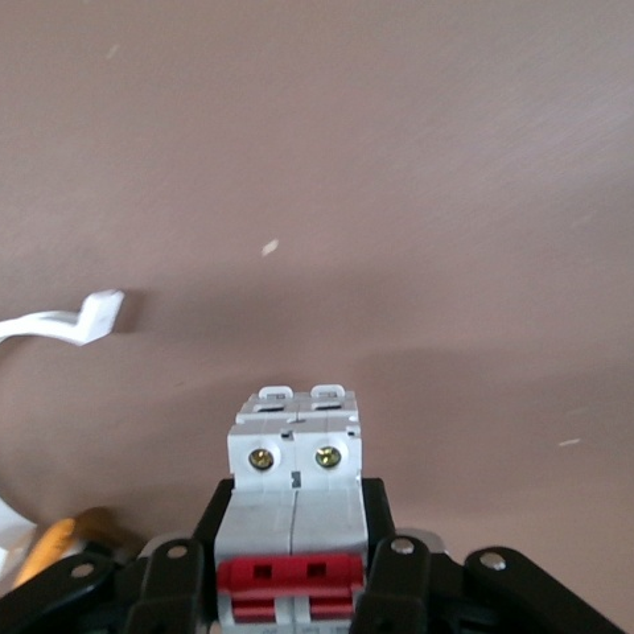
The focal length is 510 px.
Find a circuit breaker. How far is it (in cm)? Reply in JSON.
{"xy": [293, 510], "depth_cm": 13.2}
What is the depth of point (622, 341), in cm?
21.7
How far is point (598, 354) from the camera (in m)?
0.22
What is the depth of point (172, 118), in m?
0.21
